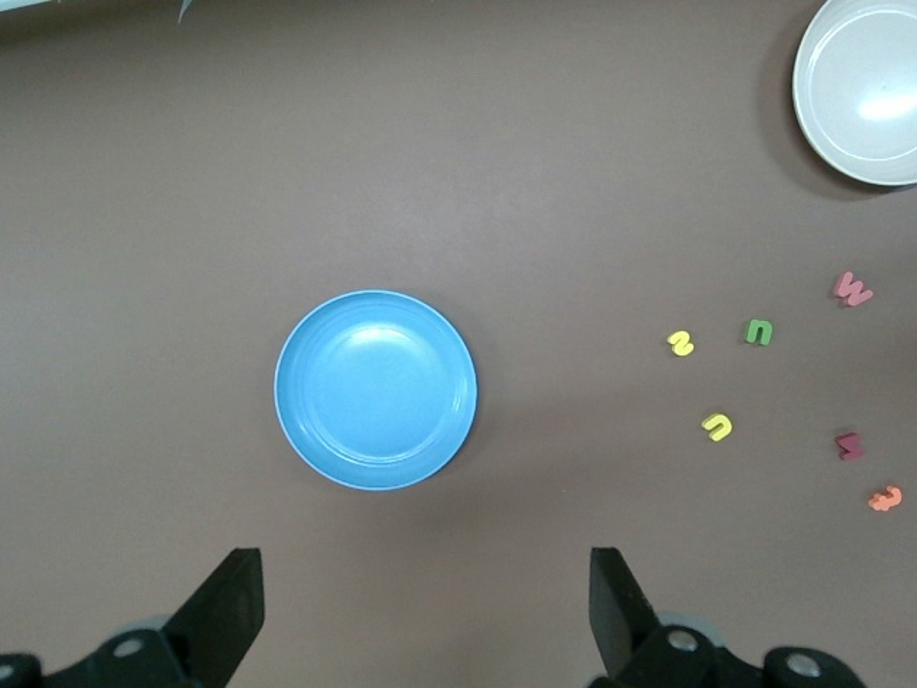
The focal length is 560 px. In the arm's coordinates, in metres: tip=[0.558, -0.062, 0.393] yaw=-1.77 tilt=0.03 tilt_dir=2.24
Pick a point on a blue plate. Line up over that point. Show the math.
Blue plate: pixel (374, 380)
Where the gripper would land: (460, 369)
Error right in the picture ~ -0.087 m
Error up in the picture ~ -0.010 m
Picture right, in the arm's axes = (cos(yaw), sin(yaw)) = (cos(-1.77), sin(-1.77)) = (-0.198, -0.980)
Picture up, in the arm's axes = (-sin(yaw), cos(yaw)) = (0.980, -0.198)
Move = error right * picture right + error up * picture up = -0.087 * (-0.198, -0.980) + (-0.010) * (0.980, -0.198) = (0.007, 0.087) m
Goal = tip + move = (0.558, -0.062) + (0.007, 0.087) = (0.565, 0.025) m
Distance to move = sqrt(0.007**2 + 0.087**2) = 0.087 m
Lined up before the move (within 0.02 m)? 0.087 >= 0.02, so no
